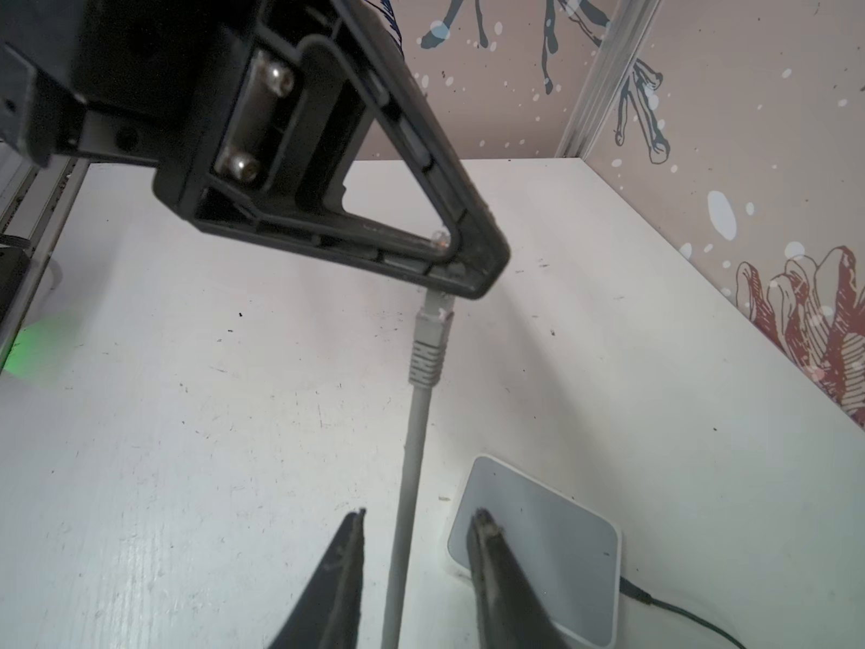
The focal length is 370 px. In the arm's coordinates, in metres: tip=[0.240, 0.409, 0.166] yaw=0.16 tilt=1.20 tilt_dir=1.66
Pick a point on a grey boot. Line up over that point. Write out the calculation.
Grey boot: pixel (428, 348)
Spot straight below the gripper: (364, 603)
Error right in the picture ≈ 0.001 m
Error up in the picture ≈ 0.040 m
Picture right, in the arm's axes = (cos(yaw), sin(yaw)) = (cos(0.16), sin(0.16)) = (0.987, 0.159)
Picture up, in the arm's axes = (-sin(yaw), cos(yaw)) = (-0.159, 0.987)
Move = error right * picture right + error up * picture up = 0.001 * (0.987, 0.159) + 0.040 * (-0.159, 0.987) = (-0.005, 0.040) m
Goal = tip + move = (0.240, 0.409) + (-0.005, 0.040) = (0.235, 0.449) m
Length of the move = sqrt((-0.005)^2 + 0.040^2) = 0.040 m
Lined up before moving (within 0.02 m)? 0.040 >= 0.02, so no
